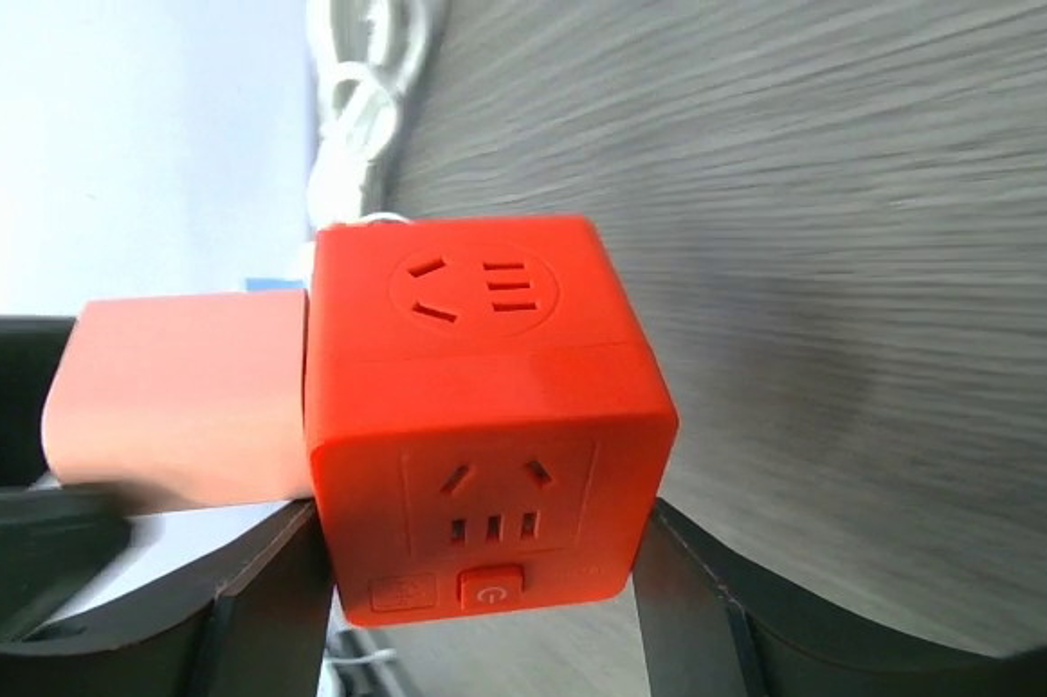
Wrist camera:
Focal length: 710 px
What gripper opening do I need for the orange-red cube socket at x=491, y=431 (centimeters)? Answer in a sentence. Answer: The orange-red cube socket at x=491, y=431 is roughly 5.5 cm across.
